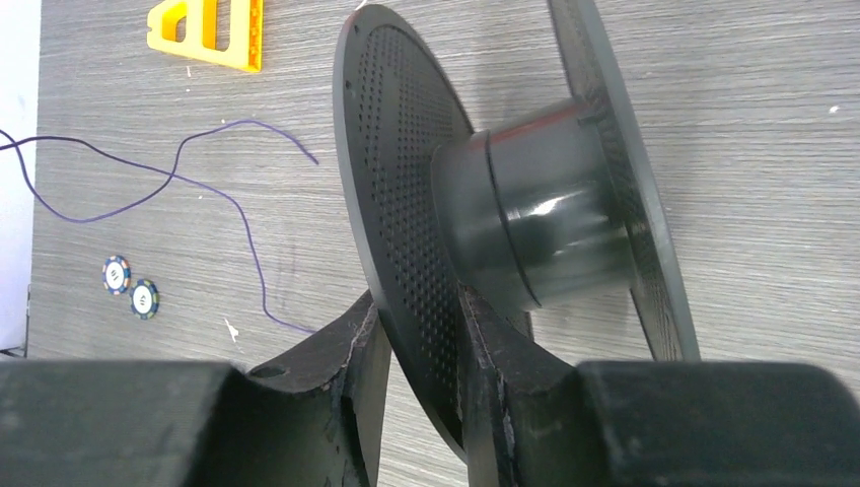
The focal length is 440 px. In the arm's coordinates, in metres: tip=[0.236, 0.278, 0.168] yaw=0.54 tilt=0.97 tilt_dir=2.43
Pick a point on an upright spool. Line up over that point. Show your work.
Upright spool: pixel (406, 203)
Where the gripper would land: (525, 275)
Gap right in the picture ≈ 0.001 m
Gap up in the picture ≈ 0.030 m
Picture right, in the arm's axes = (cos(yaw), sin(yaw)) = (cos(0.54), sin(0.54)) = (0.858, 0.514)
Picture up, in the arm's axes = (-sin(yaw), cos(yaw)) = (-0.514, 0.858)
Move = gap right * picture right + gap up * picture up = 0.001 * (0.858, 0.514) + 0.030 * (-0.514, 0.858) = (-0.015, 0.026) m
Goal = tip + move = (0.236, 0.278) + (-0.015, 0.026) = (0.221, 0.304) m
Distance to move = sqrt((-0.015)^2 + 0.026^2) = 0.030 m
Lined up before the move (within 0.02 m)? 0.030 >= 0.02, so no
